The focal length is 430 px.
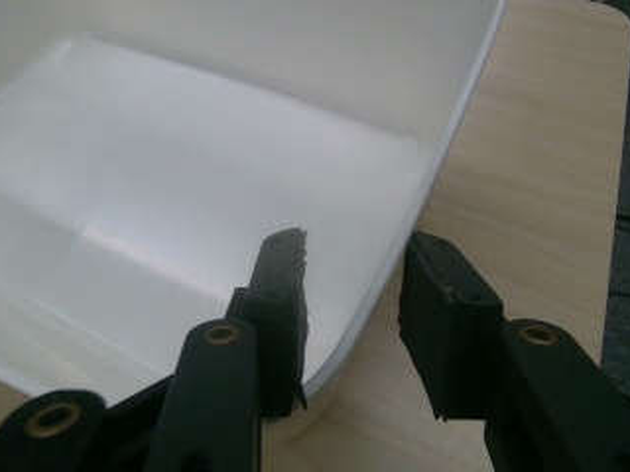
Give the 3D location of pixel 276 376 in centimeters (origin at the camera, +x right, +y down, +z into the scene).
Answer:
(-0.7, 2.5, 7.6)

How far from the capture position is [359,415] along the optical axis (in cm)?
16.6

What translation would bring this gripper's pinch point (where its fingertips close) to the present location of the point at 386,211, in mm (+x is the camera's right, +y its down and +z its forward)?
(26, -21, 95)

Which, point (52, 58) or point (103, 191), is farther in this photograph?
point (52, 58)

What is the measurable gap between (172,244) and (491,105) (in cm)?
20.1

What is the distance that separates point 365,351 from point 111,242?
0.13 meters

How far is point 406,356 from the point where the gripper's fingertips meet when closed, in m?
0.08

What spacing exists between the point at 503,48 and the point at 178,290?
0.854 feet

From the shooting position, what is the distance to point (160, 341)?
6.96 inches

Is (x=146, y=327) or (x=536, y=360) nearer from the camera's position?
(x=536, y=360)

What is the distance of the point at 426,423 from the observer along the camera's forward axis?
0.539 feet

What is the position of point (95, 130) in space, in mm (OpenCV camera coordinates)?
(-121, -58, 234)

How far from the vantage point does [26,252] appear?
0.20 meters

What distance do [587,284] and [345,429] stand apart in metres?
0.13

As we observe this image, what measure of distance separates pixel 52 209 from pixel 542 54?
311 mm

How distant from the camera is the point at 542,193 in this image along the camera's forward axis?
22.2 centimetres

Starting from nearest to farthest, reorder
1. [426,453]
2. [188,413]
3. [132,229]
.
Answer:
1. [188,413]
2. [426,453]
3. [132,229]

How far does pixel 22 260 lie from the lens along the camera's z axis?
19.8 centimetres

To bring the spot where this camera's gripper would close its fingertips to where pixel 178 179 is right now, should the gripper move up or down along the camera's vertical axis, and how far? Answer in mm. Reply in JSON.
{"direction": "up", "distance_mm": 37}

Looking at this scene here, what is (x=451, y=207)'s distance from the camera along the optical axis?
21.8 centimetres

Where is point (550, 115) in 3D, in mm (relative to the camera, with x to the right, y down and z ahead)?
(140, -72, 253)

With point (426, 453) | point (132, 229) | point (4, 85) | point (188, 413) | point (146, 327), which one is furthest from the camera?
point (4, 85)

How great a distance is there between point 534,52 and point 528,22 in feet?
0.11

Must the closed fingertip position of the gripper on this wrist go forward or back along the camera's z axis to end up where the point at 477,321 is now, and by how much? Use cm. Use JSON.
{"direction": "back", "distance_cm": 3.8}

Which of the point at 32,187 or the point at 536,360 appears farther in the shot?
the point at 32,187

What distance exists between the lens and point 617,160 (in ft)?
0.77

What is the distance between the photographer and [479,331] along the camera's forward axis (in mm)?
74
